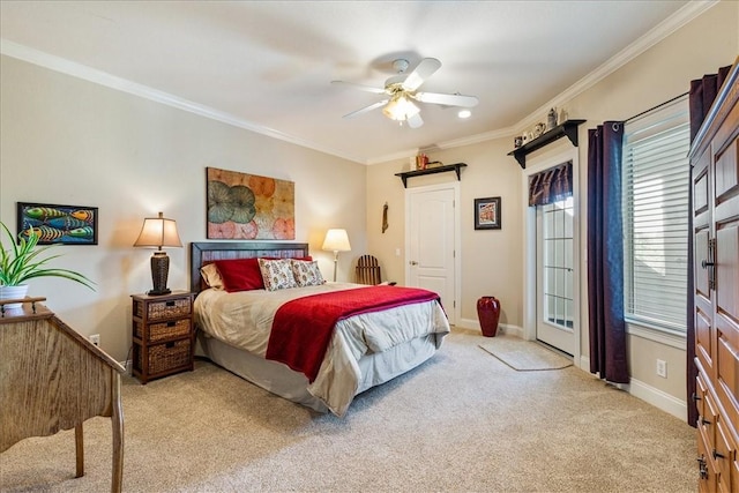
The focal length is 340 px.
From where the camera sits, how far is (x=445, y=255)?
16.8ft

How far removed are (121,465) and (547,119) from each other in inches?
173

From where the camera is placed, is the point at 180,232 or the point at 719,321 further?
the point at 180,232

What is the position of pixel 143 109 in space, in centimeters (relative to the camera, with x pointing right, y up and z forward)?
(-220, 134, 331)

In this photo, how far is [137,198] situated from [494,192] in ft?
13.8

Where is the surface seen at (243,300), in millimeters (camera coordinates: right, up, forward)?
(-1143, -490, 3066)

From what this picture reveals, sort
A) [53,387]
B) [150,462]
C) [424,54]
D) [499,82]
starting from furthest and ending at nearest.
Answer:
1. [499,82]
2. [424,54]
3. [150,462]
4. [53,387]

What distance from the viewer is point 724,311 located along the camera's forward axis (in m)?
1.01

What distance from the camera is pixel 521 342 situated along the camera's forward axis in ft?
13.7

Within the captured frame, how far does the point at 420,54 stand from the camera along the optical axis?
2.70 m

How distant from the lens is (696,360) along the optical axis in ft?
4.64

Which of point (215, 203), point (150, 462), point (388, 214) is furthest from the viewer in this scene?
point (388, 214)

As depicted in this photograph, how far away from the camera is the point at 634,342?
2.69 m

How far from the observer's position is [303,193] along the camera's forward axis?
4883 millimetres

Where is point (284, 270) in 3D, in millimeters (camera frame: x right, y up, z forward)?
(-964, -275, 3854)

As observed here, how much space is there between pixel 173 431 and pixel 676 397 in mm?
3419

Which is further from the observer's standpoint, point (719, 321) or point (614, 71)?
point (614, 71)

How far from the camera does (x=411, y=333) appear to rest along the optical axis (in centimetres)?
304

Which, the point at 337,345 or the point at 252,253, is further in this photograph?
the point at 252,253

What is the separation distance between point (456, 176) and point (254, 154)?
9.26 ft

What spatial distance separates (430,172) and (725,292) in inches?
171

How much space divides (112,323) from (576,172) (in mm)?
4625

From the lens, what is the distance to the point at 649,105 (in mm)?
2531
